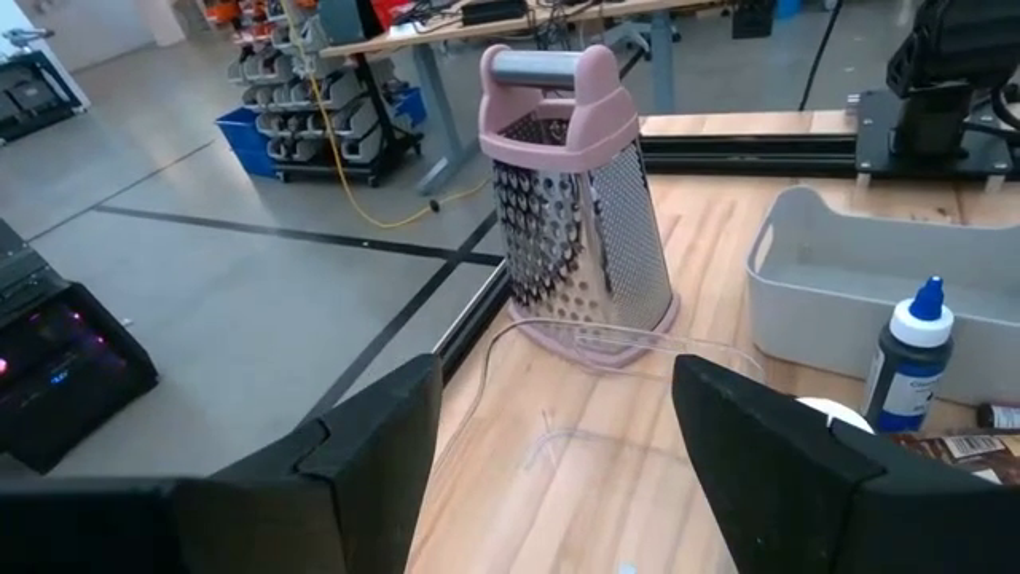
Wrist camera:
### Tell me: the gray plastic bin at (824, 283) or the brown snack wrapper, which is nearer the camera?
the brown snack wrapper

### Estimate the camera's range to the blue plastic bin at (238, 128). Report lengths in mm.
3270mm

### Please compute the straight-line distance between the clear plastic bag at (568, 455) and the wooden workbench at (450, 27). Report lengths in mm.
2059mm

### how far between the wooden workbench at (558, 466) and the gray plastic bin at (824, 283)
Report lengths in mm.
285mm

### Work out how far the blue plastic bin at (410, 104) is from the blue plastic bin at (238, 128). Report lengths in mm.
1123mm

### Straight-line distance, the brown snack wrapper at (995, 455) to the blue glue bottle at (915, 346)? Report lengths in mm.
78mm

